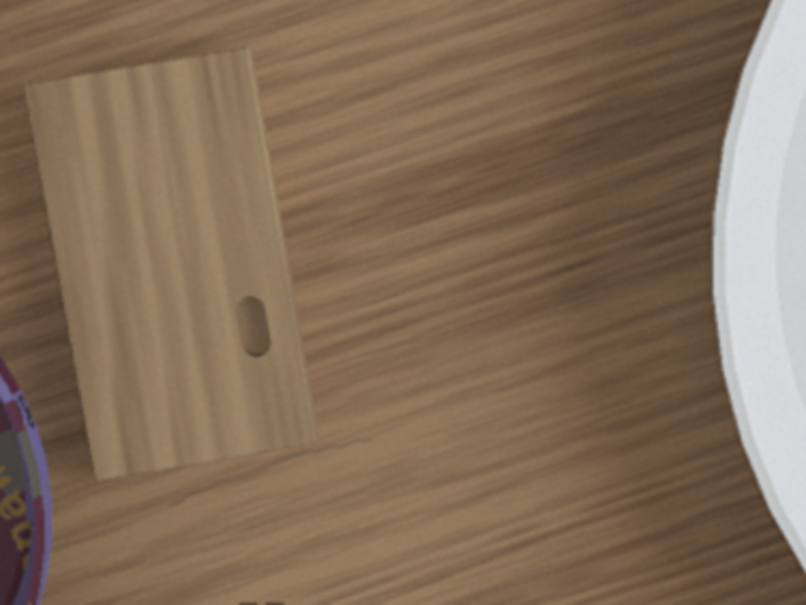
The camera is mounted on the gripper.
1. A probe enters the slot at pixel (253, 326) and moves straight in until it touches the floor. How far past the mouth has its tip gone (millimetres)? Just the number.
4
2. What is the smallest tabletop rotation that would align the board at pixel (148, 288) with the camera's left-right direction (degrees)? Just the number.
80
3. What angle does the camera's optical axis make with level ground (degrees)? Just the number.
83
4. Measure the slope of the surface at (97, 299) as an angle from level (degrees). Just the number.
0
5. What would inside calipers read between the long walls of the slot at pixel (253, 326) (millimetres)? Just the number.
7
